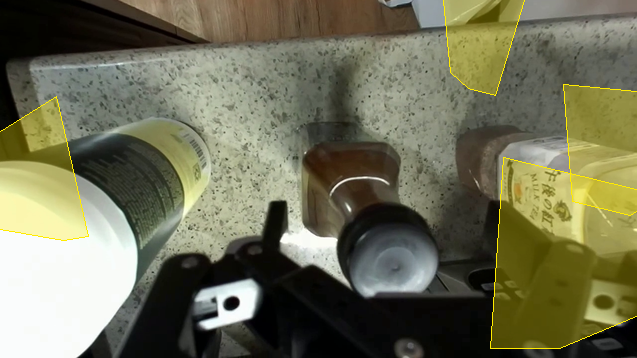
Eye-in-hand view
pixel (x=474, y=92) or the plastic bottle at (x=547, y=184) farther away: pixel (x=474, y=92)
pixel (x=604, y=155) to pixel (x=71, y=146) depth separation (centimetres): 4
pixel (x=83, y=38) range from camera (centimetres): 43
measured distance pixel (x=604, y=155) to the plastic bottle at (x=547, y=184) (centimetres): 4
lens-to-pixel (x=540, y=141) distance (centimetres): 27
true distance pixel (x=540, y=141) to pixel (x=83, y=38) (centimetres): 49
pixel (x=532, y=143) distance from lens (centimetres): 27
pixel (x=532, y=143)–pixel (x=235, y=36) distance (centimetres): 102
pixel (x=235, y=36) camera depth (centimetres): 110
